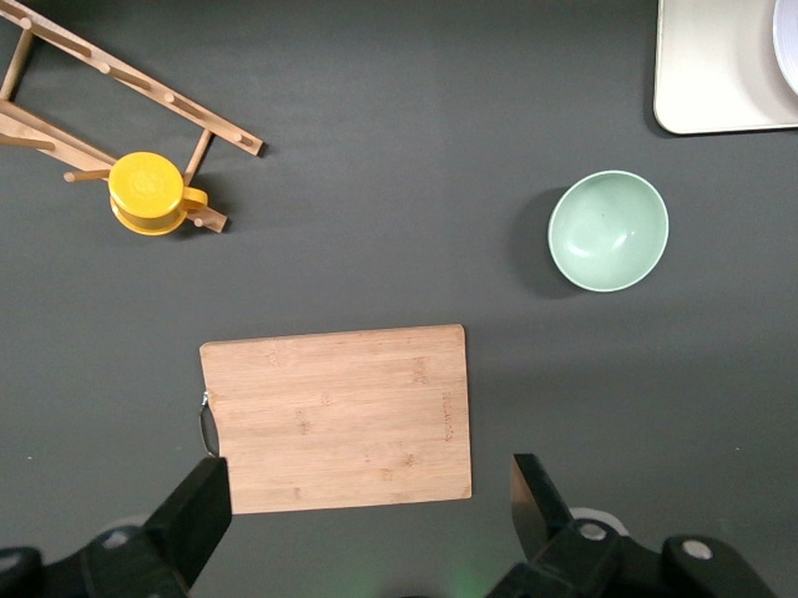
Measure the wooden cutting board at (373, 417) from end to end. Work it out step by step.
Real span ≈ 32.4 cm
Opposite edges: (217, 428), (467, 411)
Span in the image = √((467 − 217)² + (428 − 411)²) = 251 px
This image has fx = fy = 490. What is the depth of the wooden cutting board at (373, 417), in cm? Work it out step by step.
Distance = focal length × real span / span in the image = 490 × 32.4 / 251 = 63.3 cm
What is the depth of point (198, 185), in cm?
57.3
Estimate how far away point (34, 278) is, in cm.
59.3
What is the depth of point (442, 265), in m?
0.595
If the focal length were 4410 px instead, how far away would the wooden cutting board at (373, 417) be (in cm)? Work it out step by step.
Distance = focal length × real span / span in the image = 4410 × 32.4 / 251 = 569.3 cm
